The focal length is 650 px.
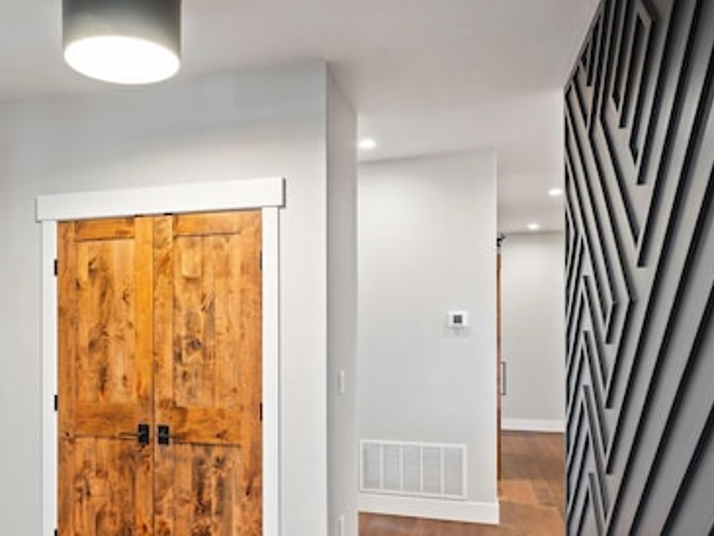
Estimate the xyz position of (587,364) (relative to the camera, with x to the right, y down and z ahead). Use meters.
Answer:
(1.00, 0.43, 3.01)

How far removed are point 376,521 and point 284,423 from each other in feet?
6.69

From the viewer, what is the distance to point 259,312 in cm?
322

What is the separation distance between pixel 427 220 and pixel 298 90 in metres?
2.15

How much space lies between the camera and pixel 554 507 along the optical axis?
5.30 meters

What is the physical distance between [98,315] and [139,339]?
290 mm

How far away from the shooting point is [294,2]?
2689 mm

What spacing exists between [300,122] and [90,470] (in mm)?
2148

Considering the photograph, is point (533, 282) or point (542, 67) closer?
point (542, 67)

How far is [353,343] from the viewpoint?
13.0 ft

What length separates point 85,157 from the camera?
351 cm

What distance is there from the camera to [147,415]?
129 inches

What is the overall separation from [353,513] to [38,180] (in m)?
2.68

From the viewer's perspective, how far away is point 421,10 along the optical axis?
2.83 m

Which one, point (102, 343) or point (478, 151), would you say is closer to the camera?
point (102, 343)

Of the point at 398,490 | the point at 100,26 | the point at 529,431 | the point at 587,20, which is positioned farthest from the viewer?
the point at 529,431

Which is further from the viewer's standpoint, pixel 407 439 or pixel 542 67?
pixel 407 439

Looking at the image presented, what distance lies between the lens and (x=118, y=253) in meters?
3.39

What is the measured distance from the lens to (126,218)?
338 cm

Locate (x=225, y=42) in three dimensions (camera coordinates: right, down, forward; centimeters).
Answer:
(-60, -101, 298)

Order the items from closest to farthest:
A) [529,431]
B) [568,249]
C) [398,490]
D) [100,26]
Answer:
[100,26] < [568,249] < [398,490] < [529,431]

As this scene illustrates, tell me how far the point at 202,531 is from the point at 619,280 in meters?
2.24

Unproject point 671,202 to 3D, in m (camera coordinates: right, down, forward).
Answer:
(0.81, -0.16, 1.86)
